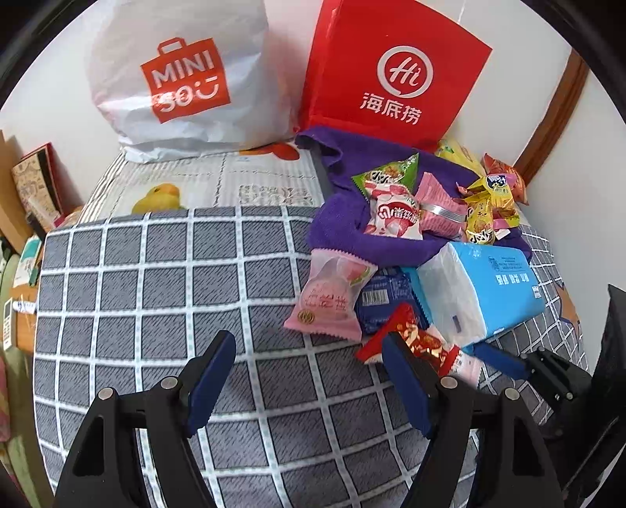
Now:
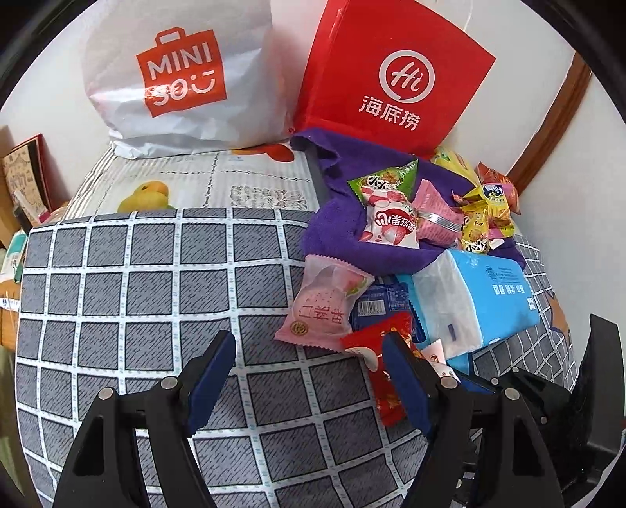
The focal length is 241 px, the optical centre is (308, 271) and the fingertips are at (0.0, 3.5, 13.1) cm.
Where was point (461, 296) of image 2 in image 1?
[464, 287]
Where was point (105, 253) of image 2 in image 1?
[121, 252]
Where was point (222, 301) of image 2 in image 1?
[233, 293]
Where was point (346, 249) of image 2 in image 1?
[351, 241]
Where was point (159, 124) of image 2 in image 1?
[167, 129]
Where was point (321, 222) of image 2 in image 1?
[326, 217]
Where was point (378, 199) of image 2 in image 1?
[381, 193]
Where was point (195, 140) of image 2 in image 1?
[203, 143]
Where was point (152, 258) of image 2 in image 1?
[166, 255]
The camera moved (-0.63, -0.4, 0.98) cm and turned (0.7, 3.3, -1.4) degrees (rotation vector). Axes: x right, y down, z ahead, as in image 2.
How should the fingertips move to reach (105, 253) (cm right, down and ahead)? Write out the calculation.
Match in image 1: (121, 252)
Lens distortion: too large to triangulate
Depth by eye ≈ 13.8 cm
Right of the camera ≈ -15.8 cm
Down from the camera ≈ -1.4 cm
Offset = (right, down, depth) − fingertips = (-15.8, -1.4, 13.8) − (0.0, 3.5, 13.1) = (-15.8, -4.9, 0.7) cm
If I closed now, would that point be between the fingertips? no
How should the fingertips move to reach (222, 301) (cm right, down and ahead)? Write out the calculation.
Match in image 1: (233, 293)
Lens distortion: small
Corrected for the turn = (233, 293) rotated by (-0.7, -3.3, 1.4) degrees = (217, 294)
Disparity in y = 294 − 301 = -7 px, too small to triangulate
Depth by eye ≈ 15.7 cm
Right of the camera ≈ -5.9 cm
Down from the camera ≈ 2.1 cm
Offset = (right, down, depth) − fingertips = (-5.9, 2.1, 15.7) − (0.0, 3.5, 13.1) = (-5.9, -1.4, 2.6) cm
If I closed now, would that point be between the fingertips? no
